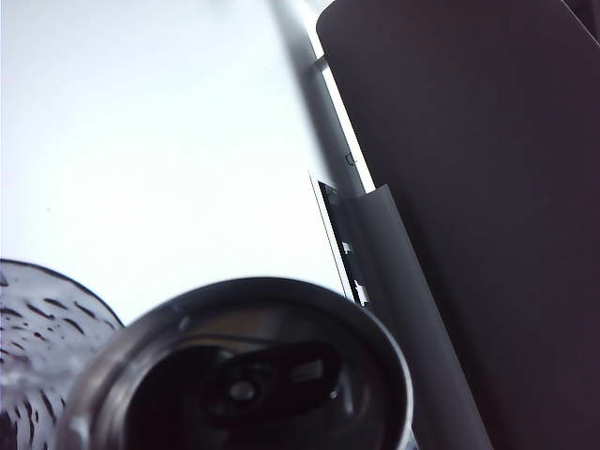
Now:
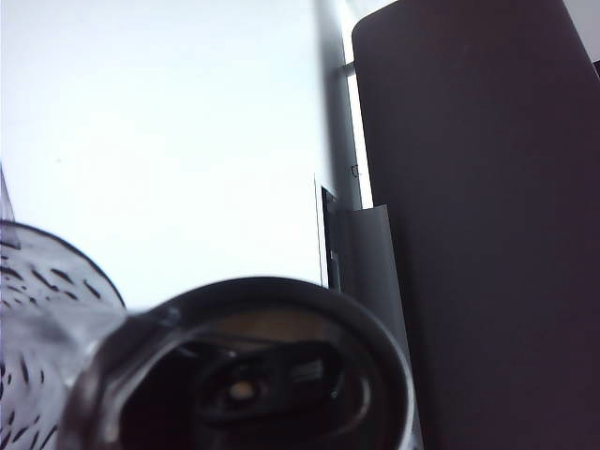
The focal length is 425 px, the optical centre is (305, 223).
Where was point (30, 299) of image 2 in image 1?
[35, 334]
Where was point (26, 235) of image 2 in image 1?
[9, 269]
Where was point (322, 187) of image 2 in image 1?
[320, 182]
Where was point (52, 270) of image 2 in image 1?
[44, 300]
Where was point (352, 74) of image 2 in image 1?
[326, 67]
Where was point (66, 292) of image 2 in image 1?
[63, 319]
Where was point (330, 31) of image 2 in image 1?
[294, 30]
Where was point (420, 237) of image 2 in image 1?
[428, 208]
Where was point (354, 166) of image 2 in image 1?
[348, 155]
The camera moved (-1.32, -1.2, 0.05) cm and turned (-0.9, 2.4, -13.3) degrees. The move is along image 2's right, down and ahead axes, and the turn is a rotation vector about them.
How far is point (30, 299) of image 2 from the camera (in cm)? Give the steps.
Same point in image 1: (35, 334)
Lens distortion: small
Without the rotation = (35, 334) rotated by (0.9, -2.4, 13.3) degrees = (-8, 261)
Parallax in x = -8 - 30 = -38 px
Pixels from centre = -8 - 305 = -313 px
Depth = (focal length * move right - pixels from centre * move ahead) / parallax = (425 * (-1.32) - (-313) * 0.05) / (-38) = (-561 - (-15.65)) / (-38) = -545.35 / (-38) = 14.4 cm
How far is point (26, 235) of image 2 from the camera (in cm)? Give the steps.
Same point in image 1: (9, 269)
Lens distortion: small
Without the rotation = (9, 269) rotated by (0.9, -2.4, 13.3) degrees = (-20, 190)
Parallax in x = -20 - 26 = -46 px
Pixels from centre = -20 - 305 = -325 px
Depth = (focal length * move right - pixels from centre * move ahead) / parallax = (425 * (-1.32) - (-325) * 0.05) / (-46) = (-561 - (-16.25)) / (-46) = -544.75 / (-46) = 11.8 cm
